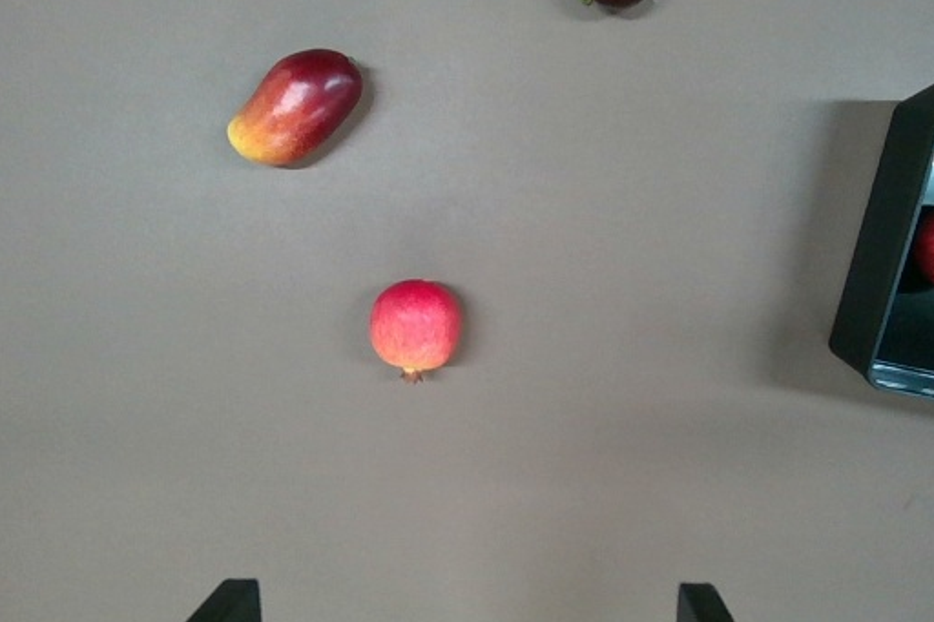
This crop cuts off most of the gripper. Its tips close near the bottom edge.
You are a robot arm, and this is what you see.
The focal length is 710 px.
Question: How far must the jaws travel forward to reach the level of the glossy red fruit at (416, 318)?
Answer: 41.9 cm

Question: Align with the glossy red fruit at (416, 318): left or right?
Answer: Left

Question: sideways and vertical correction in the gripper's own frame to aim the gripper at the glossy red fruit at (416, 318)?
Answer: Left 6.9 cm; up 5.4 cm

